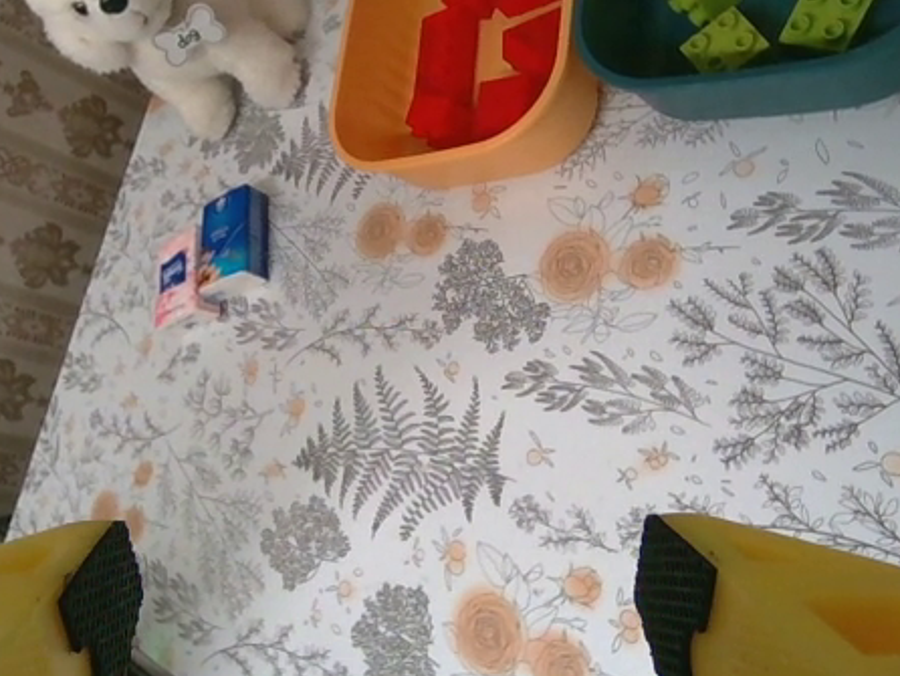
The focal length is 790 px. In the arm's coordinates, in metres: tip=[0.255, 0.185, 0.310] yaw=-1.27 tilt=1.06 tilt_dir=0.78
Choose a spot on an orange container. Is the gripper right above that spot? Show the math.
Orange container: pixel (384, 136)
Going straight down, the gripper lands at: (873, 599)
Offset right in the image ≈ -0.203 m
Offset up in the image ≈ 0.283 m
Image right, in the arm's axes = (cos(yaw), sin(yaw)) = (cos(-1.27), sin(-1.27)) = (0.296, -0.955)
Image up, in the arm's axes = (-sin(yaw), cos(yaw)) = (0.955, 0.296)
Move = offset right × image right + offset up × image up = -0.203 × (0.296, -0.955) + 0.283 × (0.955, 0.296) = (0.210, 0.278) m
Target = tip + move = (0.255, 0.185) + (0.210, 0.278) = (0.465, 0.463) m
Distance to move = √(0.210² + 0.278²) = 0.348 m
Lined up (within 0.02 m)? 0.348 ≥ 0.02, so no
